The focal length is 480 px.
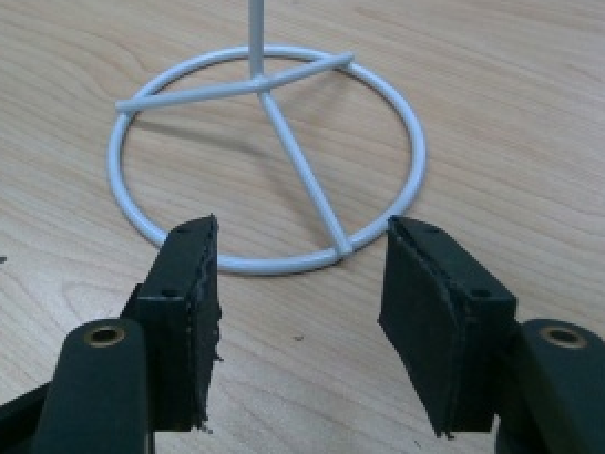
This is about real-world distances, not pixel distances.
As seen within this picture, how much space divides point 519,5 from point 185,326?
0.297 metres

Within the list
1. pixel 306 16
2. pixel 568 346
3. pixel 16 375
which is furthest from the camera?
pixel 306 16

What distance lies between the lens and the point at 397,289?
0.097m

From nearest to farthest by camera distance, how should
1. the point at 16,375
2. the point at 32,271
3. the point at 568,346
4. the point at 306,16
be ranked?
the point at 568,346 < the point at 16,375 < the point at 32,271 < the point at 306,16

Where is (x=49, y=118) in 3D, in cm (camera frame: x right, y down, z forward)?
(-11.9, -5.1, 21.6)

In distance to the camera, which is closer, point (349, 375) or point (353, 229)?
point (349, 375)

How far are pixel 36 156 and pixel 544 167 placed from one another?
0.712ft

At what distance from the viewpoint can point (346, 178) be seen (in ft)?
0.659

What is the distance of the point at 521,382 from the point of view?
0.227 feet

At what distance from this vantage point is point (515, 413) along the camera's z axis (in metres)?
0.072

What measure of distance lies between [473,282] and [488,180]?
0.455ft

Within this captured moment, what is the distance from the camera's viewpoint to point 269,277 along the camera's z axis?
17.1cm

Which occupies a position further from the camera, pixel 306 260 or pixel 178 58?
pixel 178 58

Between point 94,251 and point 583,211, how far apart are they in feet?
0.618

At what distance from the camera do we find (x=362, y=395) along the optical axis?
0.148 m

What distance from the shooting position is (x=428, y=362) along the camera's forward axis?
8.5cm

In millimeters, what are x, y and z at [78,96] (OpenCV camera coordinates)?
(-109, -64, 226)

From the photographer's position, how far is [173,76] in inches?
9.19

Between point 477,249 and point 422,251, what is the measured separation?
0.103 meters

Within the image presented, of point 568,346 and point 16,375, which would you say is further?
point 16,375

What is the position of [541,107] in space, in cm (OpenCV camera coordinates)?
(11.1, -5.6, 23.4)

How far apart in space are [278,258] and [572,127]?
0.492ft

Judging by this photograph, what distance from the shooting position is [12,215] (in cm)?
18.2
